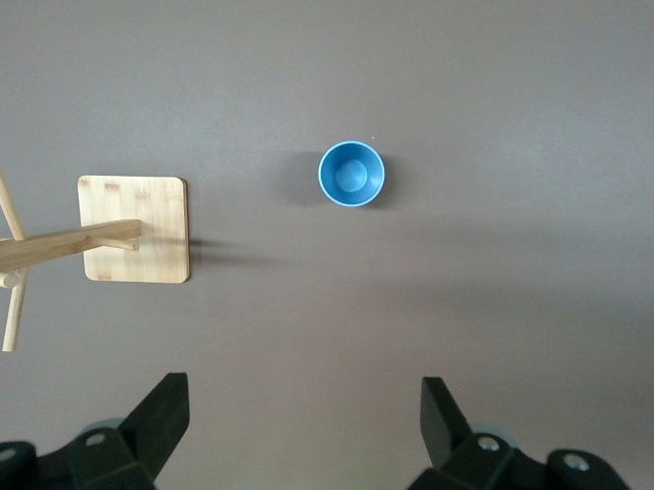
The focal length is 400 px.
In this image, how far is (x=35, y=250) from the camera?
15.22 inches

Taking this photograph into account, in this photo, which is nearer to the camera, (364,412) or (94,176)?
(94,176)

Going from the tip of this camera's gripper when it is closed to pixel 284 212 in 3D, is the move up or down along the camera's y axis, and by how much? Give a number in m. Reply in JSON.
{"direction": "up", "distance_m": 0.117}

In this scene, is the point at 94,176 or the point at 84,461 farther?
the point at 94,176

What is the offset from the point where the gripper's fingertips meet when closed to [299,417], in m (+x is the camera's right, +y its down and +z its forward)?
(-0.039, 0.213, 0.484)

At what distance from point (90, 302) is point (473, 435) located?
0.666 m

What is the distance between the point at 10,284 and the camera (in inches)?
11.35

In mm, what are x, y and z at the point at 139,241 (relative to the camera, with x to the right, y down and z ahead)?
(-289, -12, 597)

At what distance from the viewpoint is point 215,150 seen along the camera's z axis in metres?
0.580

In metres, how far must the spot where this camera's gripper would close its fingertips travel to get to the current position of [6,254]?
0.346

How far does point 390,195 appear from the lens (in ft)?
1.912

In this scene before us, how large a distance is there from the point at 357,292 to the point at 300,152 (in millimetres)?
226

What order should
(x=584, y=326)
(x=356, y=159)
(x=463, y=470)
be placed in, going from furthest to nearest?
(x=584, y=326) > (x=356, y=159) > (x=463, y=470)

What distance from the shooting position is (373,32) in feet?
1.789

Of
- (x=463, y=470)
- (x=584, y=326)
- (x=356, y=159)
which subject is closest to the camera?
(x=463, y=470)

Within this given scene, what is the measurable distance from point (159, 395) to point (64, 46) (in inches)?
25.05

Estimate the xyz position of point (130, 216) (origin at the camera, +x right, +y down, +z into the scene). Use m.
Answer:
(-0.300, -0.049, 0.591)

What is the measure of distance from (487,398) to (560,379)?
0.117 m

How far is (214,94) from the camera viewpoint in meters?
0.566

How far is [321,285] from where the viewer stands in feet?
1.999

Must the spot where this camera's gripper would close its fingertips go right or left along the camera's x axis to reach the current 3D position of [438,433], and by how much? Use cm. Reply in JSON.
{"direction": "right", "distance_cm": 4.5}

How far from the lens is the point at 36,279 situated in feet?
2.046

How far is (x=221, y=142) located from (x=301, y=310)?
0.919 ft

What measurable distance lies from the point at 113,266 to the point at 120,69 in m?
0.290

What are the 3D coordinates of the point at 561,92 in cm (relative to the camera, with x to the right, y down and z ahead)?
(32.4, -22.1, 55.1)

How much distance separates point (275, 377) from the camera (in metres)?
0.638

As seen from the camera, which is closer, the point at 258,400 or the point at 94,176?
the point at 94,176
